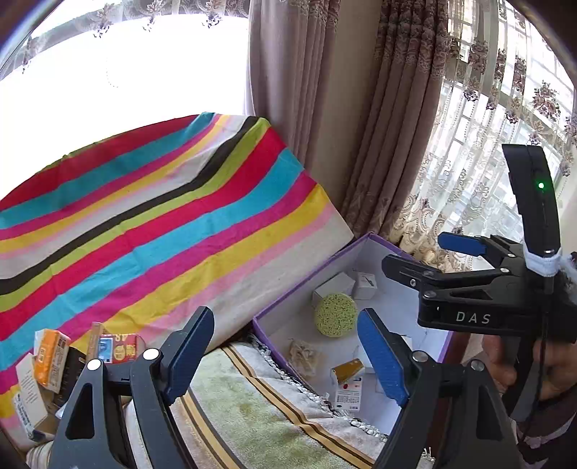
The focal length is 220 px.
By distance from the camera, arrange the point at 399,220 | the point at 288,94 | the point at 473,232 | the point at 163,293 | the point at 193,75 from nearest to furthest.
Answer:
the point at 163,293 → the point at 288,94 → the point at 193,75 → the point at 473,232 → the point at 399,220

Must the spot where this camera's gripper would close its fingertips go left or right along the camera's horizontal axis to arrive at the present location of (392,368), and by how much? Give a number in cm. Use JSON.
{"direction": "right", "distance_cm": 4.3}

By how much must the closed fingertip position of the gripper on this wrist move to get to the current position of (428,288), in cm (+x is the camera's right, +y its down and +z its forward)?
(8.6, -1.2, -1.9)

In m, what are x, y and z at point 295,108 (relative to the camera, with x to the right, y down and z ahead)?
(0.028, -0.348, 0.471)

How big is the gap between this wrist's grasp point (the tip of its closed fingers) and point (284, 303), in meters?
0.18

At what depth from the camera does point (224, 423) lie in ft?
0.40

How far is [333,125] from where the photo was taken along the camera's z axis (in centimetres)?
73.9

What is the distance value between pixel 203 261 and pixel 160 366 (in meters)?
0.27

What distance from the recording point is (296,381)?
211mm

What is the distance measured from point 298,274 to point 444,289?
23.6cm

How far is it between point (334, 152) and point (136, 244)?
81.1 centimetres

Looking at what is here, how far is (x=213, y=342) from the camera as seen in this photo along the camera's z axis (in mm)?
239

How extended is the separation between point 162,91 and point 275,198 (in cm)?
49.4

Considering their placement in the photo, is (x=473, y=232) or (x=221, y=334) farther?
(x=473, y=232)

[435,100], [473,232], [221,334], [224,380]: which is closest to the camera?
[224,380]

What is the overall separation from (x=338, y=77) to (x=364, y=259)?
0.62 metres

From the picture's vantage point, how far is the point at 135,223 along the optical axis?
1.207ft

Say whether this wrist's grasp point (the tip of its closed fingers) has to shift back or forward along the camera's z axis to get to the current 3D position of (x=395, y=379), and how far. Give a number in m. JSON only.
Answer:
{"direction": "back", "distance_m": 0.063}

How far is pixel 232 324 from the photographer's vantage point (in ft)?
0.85

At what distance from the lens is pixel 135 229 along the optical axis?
1.169 feet

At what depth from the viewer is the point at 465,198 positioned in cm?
71.2

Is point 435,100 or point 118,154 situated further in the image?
point 435,100

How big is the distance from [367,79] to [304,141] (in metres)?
0.46

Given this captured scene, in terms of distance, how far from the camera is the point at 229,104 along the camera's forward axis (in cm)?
65.2

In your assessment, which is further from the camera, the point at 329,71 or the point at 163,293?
the point at 329,71

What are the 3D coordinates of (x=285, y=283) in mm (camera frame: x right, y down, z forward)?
(1, 48, 313)

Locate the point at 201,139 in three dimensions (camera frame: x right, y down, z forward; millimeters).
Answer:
(-240, -317, 552)
